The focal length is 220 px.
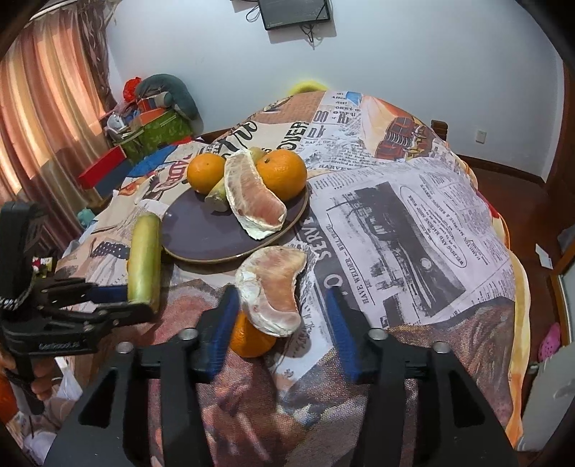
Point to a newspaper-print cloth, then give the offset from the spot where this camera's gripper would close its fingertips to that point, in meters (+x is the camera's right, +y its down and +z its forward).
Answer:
[396,233], offset (0.118, -0.041, 0.080)

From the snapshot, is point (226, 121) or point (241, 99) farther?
point (226, 121)

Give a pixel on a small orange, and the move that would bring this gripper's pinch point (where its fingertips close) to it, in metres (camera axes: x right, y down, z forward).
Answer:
[249, 341], offset (-0.021, 0.028, -0.001)

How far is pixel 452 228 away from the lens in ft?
0.667

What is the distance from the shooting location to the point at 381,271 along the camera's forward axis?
179 mm

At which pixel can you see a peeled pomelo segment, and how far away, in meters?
[256,201], 0.227 meters

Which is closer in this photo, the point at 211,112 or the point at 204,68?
the point at 204,68

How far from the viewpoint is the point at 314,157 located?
0.366 metres

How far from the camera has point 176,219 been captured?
0.913 ft

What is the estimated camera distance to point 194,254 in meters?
0.220

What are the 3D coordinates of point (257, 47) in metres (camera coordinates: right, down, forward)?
(-0.150, -1.226, 1.029)

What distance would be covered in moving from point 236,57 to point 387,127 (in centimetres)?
130.7

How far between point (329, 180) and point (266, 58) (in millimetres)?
1360

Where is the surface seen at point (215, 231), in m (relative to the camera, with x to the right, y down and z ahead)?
(-0.078, -0.008, 0.256)

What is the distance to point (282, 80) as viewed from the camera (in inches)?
46.82

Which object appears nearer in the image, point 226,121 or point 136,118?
point 136,118

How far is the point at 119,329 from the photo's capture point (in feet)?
0.556

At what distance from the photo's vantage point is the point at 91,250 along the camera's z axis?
326 millimetres

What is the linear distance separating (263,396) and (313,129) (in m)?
0.489

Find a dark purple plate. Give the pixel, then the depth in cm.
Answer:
(201, 237), 25.2 cm

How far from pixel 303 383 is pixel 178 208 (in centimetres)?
27.4
